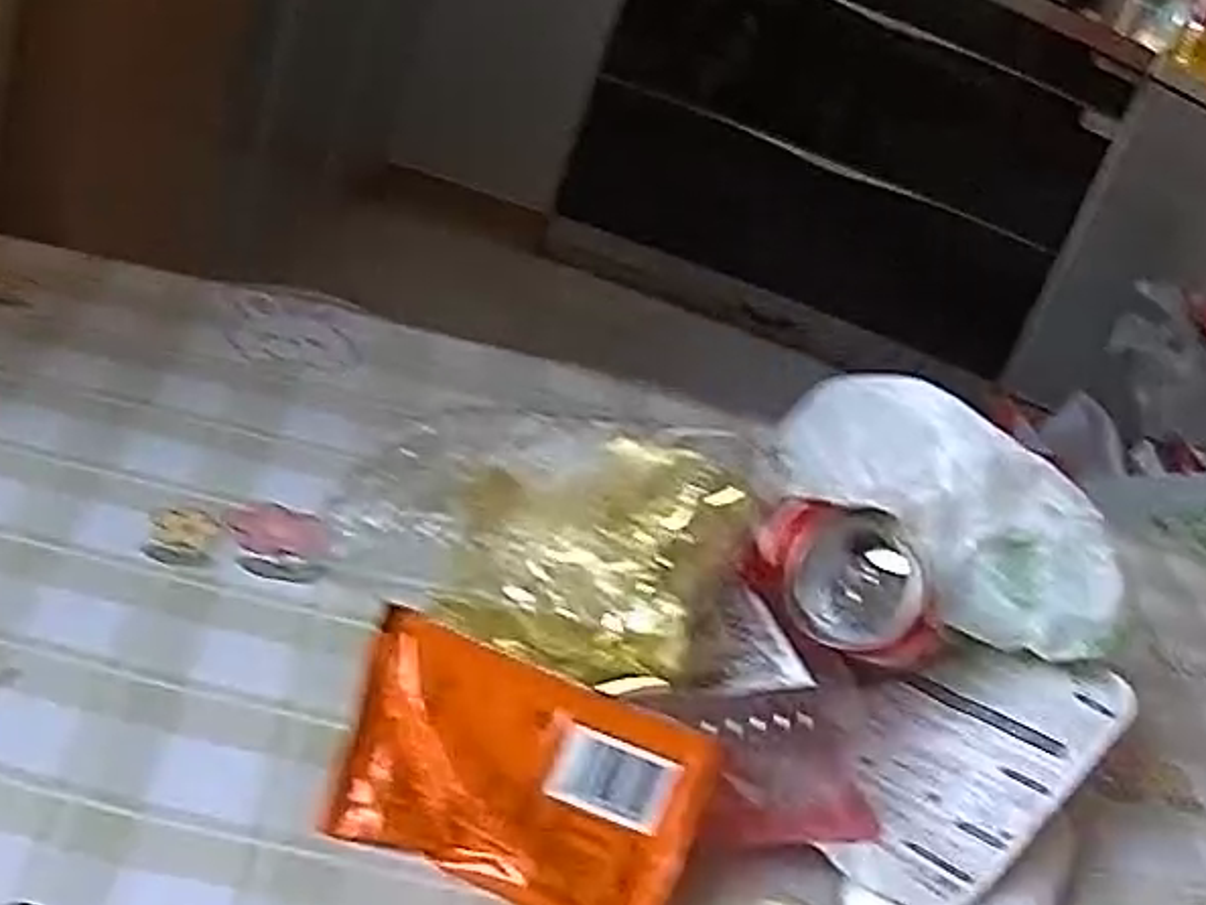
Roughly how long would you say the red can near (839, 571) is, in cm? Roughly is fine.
8 cm.
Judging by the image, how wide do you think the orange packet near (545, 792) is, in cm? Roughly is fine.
7 cm.
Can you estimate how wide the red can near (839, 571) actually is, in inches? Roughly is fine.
2 in.
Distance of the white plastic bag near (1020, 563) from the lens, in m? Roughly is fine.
0.49 m.
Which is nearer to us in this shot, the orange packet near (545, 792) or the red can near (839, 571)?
The orange packet.
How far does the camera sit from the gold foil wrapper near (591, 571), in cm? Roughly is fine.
44 cm.
